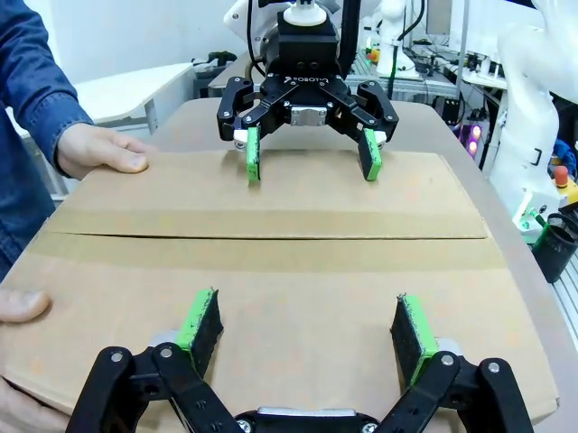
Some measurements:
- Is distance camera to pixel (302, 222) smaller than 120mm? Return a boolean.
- false
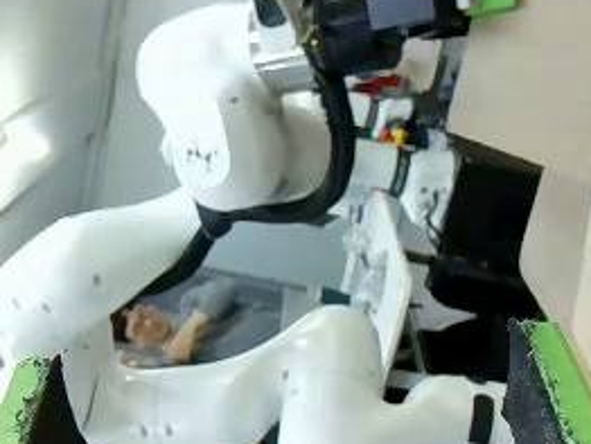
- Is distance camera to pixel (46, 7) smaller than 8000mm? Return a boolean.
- true
